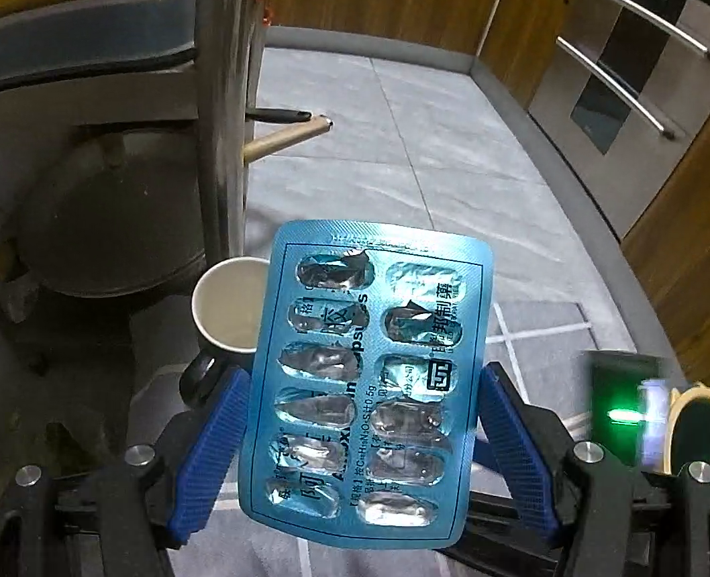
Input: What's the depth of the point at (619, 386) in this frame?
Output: 13.1 cm.
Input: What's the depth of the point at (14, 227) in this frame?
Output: 41.7 cm.
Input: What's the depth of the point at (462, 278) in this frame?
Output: 12.2 cm.
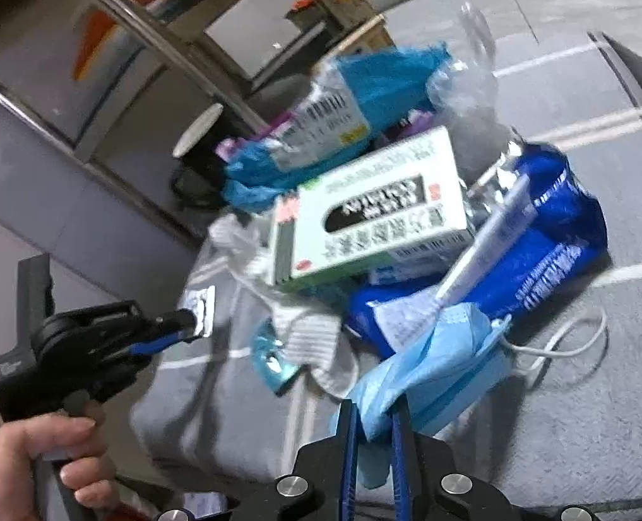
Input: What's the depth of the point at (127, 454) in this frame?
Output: 60.1 cm.
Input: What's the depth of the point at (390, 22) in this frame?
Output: 131.4 cm.
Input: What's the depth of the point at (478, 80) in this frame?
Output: 21.6 cm.
